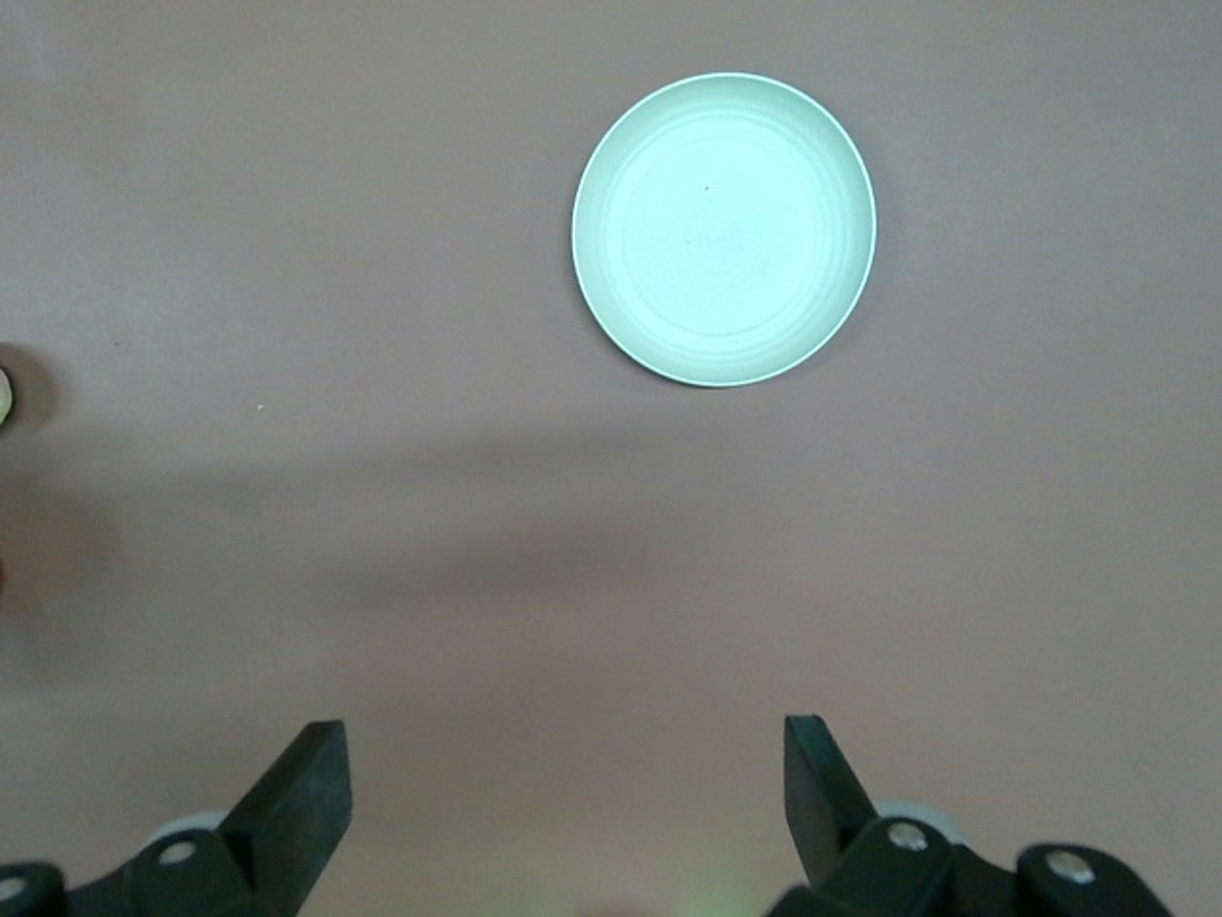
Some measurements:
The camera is 59.2 cm above the table.
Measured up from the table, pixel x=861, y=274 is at 1.8 cm.
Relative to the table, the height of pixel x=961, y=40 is 0.0 cm.
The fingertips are 44.2 cm off the table.
